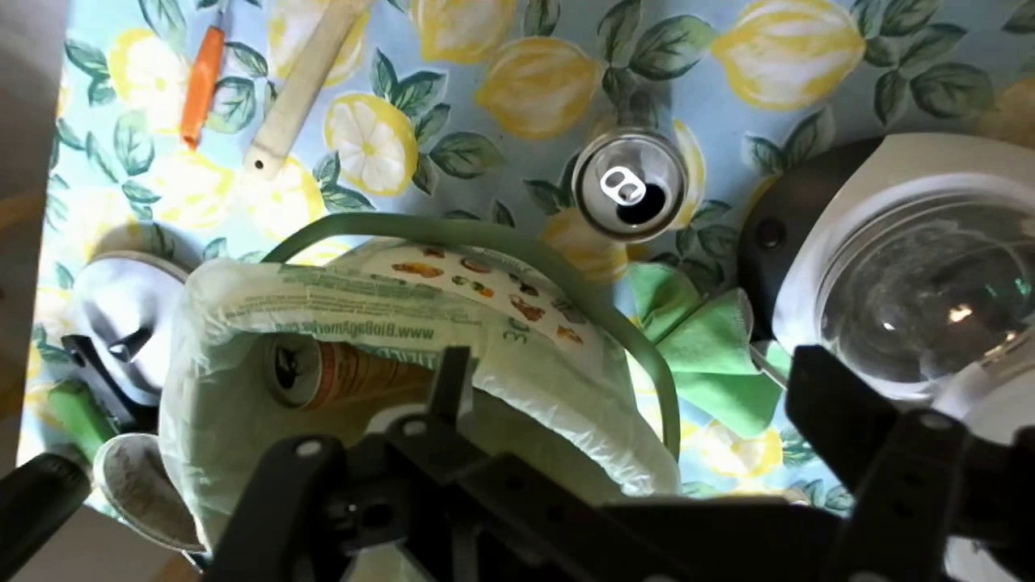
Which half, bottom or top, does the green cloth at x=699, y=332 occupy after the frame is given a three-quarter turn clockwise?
Top
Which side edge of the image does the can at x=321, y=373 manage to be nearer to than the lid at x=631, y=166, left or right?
Left
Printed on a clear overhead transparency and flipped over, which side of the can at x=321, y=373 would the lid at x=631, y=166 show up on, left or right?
Left
